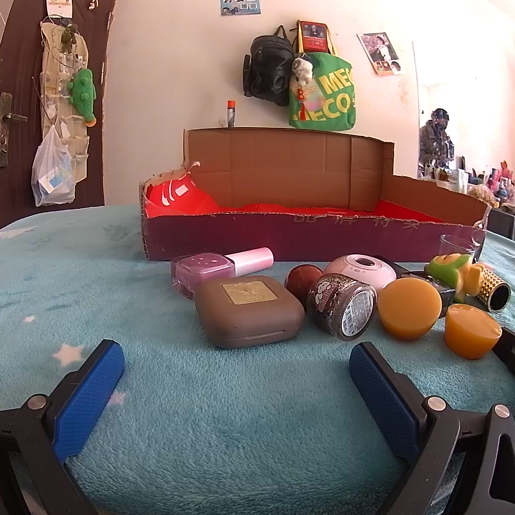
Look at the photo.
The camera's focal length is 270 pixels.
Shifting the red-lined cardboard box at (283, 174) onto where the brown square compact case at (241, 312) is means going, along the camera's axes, 0.08 m to the left, 0.18 m down and 0.32 m back.
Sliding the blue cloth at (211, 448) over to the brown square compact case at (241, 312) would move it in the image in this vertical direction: up.
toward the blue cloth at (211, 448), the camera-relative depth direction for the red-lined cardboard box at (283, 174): closer
